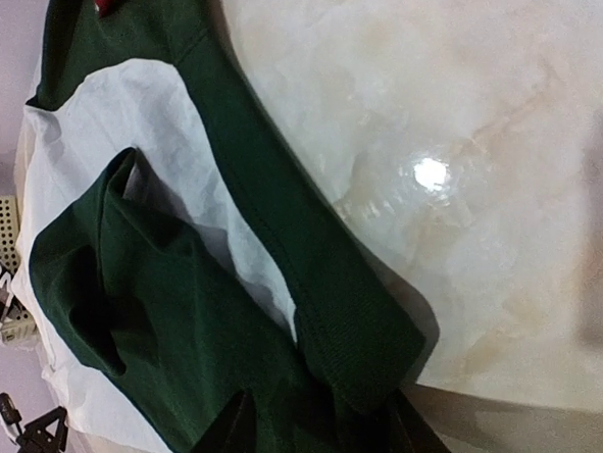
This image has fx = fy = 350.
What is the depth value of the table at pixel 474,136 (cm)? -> Roughly 7.4cm.
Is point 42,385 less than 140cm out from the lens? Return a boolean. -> True
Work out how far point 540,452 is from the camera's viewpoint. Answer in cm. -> Roughly 6.5cm.
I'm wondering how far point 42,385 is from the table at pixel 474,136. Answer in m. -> Roughly 0.981m.
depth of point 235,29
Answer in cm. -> Roughly 11.8cm.
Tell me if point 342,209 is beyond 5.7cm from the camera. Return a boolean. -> True
